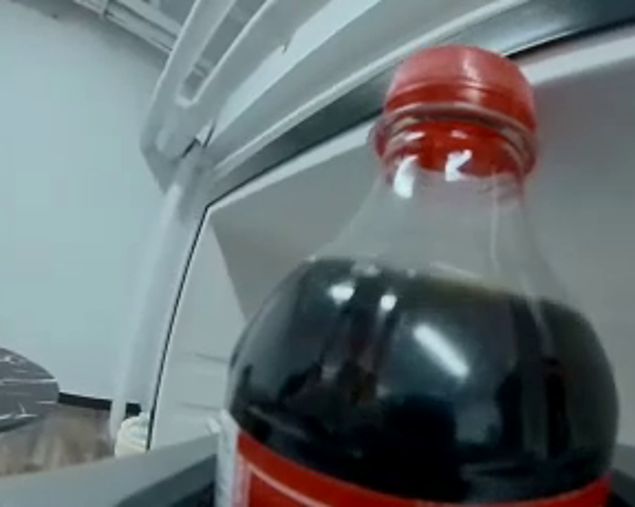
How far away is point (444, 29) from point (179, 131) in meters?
1.762

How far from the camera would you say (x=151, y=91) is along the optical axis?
7.978ft

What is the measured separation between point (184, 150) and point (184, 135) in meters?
0.244

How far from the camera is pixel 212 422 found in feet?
0.840

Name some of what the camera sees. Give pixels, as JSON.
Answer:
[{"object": "bottle", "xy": [426, 441]}]

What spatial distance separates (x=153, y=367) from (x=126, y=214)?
3.491ft

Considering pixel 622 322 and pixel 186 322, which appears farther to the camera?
pixel 186 322

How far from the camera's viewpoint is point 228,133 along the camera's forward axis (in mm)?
1977

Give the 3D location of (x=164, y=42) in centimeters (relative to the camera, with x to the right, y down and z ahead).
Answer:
(-118.5, -151.5, 224.5)

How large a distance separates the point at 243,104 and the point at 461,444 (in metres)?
1.823

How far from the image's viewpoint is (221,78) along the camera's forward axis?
1413 millimetres

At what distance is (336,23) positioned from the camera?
3.241ft

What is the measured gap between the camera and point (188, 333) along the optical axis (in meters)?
0.255

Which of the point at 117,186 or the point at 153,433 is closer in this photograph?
the point at 153,433

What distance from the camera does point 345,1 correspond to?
0.890 m

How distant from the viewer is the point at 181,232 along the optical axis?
230.1cm

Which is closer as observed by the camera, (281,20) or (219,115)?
(281,20)

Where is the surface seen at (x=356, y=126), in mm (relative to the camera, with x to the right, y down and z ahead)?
(11, -42, 106)
